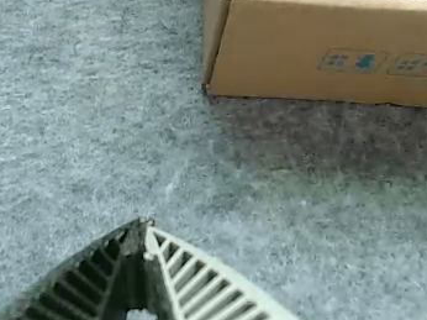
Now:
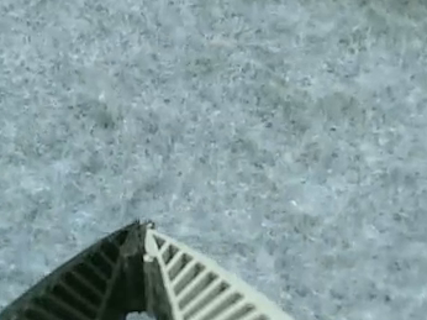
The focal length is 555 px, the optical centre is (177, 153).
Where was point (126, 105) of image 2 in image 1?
hidden
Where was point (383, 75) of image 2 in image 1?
[308, 285]
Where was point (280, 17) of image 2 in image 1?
[226, 230]
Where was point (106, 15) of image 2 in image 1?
[82, 216]
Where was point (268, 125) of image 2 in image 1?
out of view
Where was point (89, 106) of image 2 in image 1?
hidden
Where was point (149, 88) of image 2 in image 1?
hidden
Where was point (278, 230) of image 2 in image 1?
out of view
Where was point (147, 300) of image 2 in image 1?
on the gripper
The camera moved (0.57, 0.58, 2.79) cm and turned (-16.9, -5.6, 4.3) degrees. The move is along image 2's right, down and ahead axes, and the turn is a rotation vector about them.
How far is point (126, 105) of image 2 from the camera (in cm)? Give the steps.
Same point in image 1: hidden, so can't triangulate
Depth by eye ≈ 14.3 cm
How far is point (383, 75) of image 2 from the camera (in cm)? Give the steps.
Same point in image 1: (308, 285)
Lens distortion: small
Without the rotation = (308, 285) rotated by (16.9, 5.6, -4.3) degrees = (367, 108)
Parallax in y = 108 − 75 = 33 px
Pixels from centre = 108 − 153 = -45 px
Depth = (focal length × move down − pixels from centre × move ahead) / parallax = (555 × 0.58 − (-45) × 2.79) / 33 = (321.9 − (-125.55)) / 33 = 447.45 / 33 = 13.6 cm
